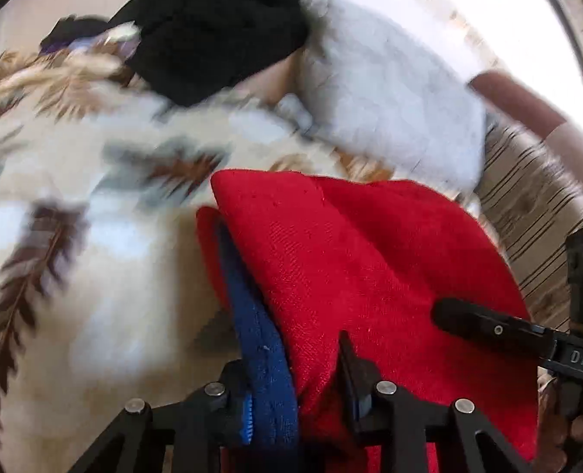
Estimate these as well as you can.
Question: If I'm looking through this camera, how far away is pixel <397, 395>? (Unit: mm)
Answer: approx. 69 mm

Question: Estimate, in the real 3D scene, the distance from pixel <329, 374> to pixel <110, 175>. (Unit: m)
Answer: approx. 0.226 m

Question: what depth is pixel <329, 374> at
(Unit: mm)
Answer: approx. 91 mm

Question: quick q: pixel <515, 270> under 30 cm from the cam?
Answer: no

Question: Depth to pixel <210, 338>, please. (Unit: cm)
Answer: approx. 14.4 cm

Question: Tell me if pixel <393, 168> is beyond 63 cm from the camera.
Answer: no

